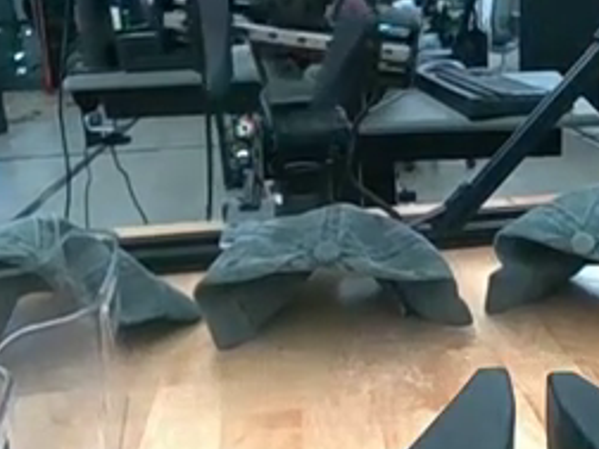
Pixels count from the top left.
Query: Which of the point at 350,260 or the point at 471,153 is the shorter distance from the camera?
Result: The point at 350,260
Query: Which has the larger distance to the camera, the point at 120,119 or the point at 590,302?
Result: The point at 120,119
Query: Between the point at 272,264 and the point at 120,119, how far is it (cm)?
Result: 76.1 centimetres
